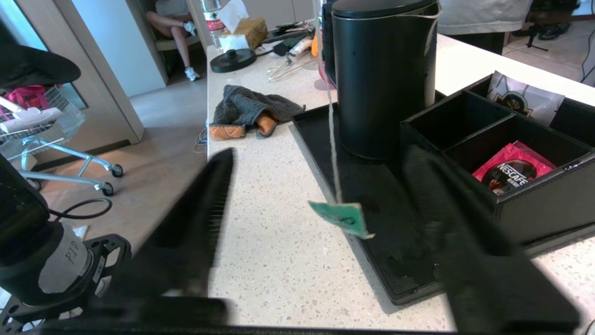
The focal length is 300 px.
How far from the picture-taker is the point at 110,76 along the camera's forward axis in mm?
2290

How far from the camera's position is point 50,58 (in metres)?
1.56

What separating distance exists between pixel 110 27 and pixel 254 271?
378.7 centimetres

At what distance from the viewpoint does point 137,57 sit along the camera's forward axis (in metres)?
3.36

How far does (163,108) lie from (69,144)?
965mm

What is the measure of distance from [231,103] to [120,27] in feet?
11.27

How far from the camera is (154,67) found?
3469 mm

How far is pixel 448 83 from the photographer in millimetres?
546

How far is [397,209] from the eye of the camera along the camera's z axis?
1.097 feet

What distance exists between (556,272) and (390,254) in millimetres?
135

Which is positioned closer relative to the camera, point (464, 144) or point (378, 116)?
point (464, 144)

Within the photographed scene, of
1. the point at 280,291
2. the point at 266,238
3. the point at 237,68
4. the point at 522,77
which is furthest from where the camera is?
the point at 237,68

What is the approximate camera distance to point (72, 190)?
2137 millimetres

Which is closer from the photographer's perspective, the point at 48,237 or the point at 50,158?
the point at 48,237

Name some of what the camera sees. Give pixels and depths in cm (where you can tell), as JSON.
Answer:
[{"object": "teal tag", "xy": [344, 217]}, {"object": "black kettle", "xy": [381, 78], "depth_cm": 34.2}, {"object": "thin white string", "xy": [332, 139]}]

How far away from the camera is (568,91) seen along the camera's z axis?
445mm

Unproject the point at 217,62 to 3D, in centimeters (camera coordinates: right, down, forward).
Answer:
(-23.5, -30.6, 86.2)

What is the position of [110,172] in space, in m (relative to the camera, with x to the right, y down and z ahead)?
(-1.432, 0.029, 2.262)
